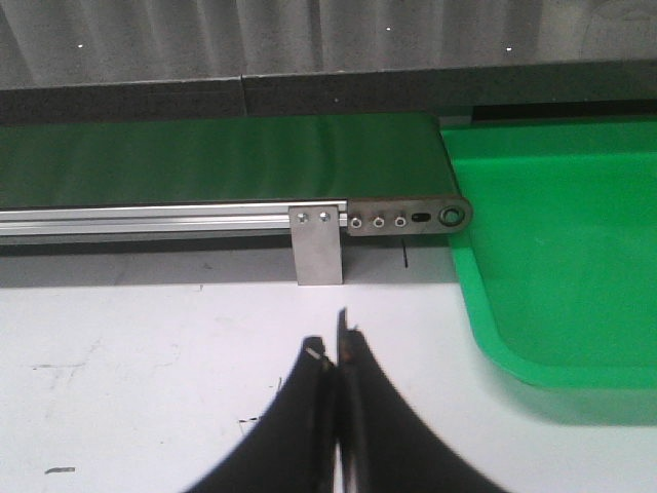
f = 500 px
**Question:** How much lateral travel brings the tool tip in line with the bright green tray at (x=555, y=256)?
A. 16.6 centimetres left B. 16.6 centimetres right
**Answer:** B

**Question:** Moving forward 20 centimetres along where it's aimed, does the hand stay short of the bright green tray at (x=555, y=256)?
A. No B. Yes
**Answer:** B

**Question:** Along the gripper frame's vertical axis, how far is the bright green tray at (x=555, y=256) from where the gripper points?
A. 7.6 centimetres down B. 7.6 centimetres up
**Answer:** A

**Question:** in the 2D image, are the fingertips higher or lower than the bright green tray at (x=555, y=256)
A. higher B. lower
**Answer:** B

